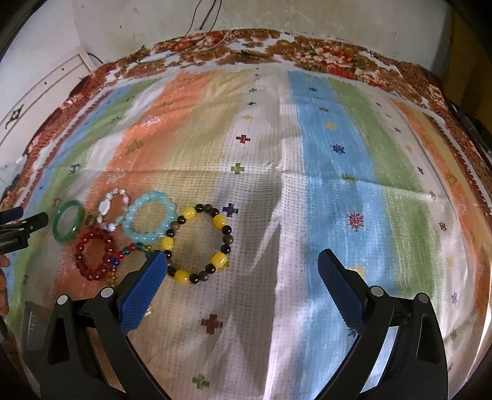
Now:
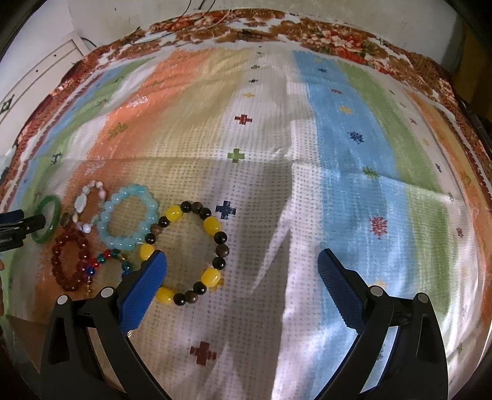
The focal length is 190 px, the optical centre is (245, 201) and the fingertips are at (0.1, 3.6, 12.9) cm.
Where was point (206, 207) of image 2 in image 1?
[215, 207]
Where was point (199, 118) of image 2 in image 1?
[206, 138]
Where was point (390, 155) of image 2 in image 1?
[370, 163]
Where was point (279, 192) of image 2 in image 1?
[272, 195]
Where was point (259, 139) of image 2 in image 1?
[256, 155]
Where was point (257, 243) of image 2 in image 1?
[254, 234]
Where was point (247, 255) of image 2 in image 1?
[247, 243]
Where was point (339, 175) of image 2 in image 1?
[321, 181]
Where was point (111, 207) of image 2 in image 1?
[135, 209]
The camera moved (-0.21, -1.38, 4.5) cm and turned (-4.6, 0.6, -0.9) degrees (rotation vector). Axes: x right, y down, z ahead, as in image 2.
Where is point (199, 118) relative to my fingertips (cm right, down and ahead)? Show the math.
Same point in image 1: (206, 138)
Lens distortion: small
Without the rotation = (206, 138) rotated by (4.6, -0.6, 0.9) degrees = (204, 120)
Disparity in x = 204 − 199 = 5 px, too small to triangulate
Depth ≈ 20.9 cm
Right of the camera ≈ -5.6 cm
Down from the camera ≈ -10.0 cm
From the fingertips = (right, down, depth) − fingertips = (-5.6, -10.0, 20.9) − (0.1, 3.6, 12.9) = (-5.7, -13.6, 8.0) cm
Between the fingers? no
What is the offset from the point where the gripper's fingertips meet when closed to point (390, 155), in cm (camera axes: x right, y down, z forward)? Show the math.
Same point in image 1: (370, 163)
Lens distortion: too large to triangulate
Depth ≈ 18.3 cm
Right of the camera ≈ 18.5 cm
Down from the camera ≈ -5.8 cm
From the fingertips = (right, down, depth) − fingertips = (18.5, -5.8, 18.3) − (0.1, 3.6, 12.9) = (18.4, -9.4, 5.4) cm
Between the fingers? no
